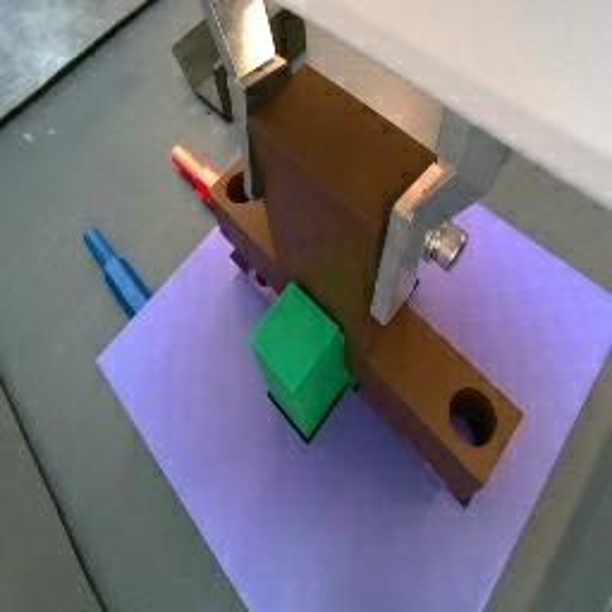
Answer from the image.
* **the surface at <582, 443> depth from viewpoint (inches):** 9
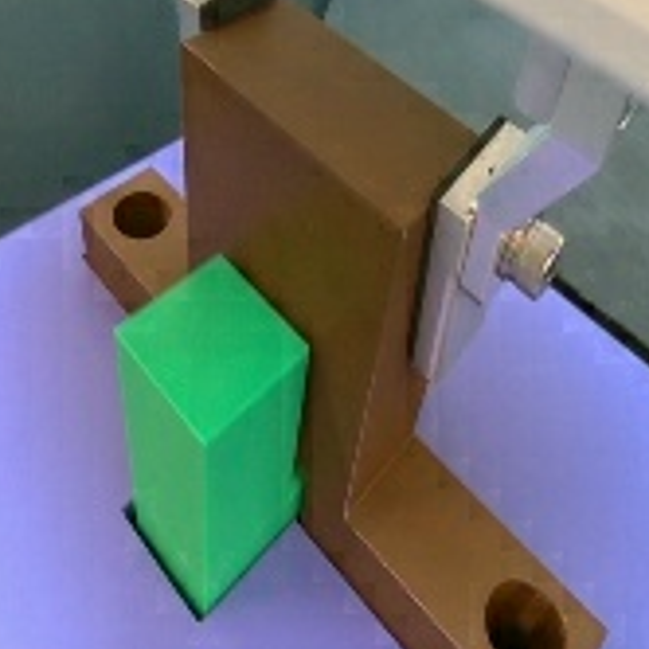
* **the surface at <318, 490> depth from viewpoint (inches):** 6
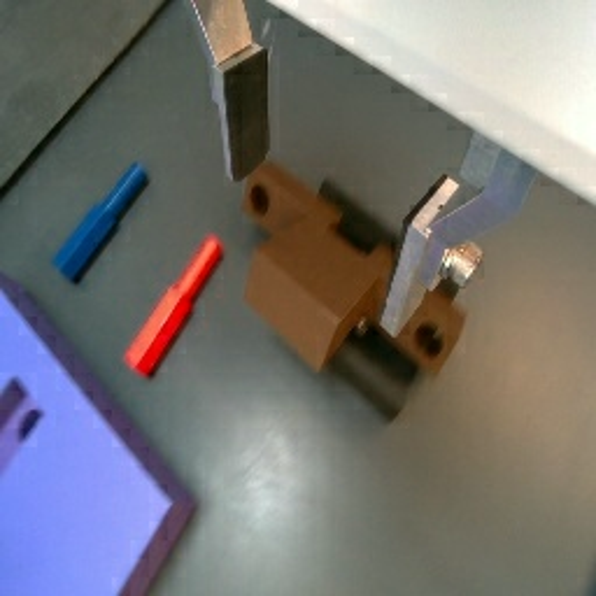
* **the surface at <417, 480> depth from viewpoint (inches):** 10
